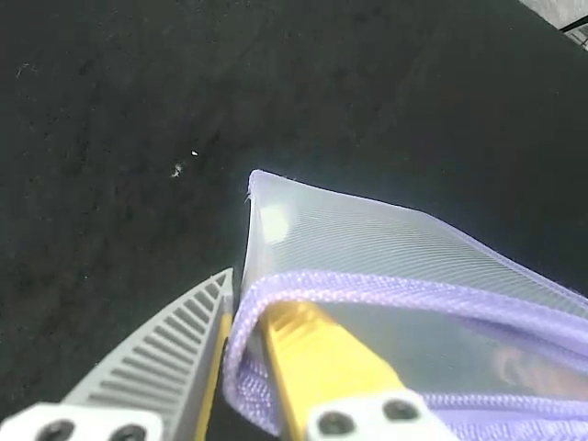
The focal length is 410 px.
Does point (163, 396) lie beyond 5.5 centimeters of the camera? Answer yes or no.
yes

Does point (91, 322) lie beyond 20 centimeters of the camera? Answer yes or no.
yes

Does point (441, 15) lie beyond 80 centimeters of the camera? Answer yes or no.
no

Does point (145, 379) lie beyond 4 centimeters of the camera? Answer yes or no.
yes

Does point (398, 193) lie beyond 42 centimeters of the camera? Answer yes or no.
no

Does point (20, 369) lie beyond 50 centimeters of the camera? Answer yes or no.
no

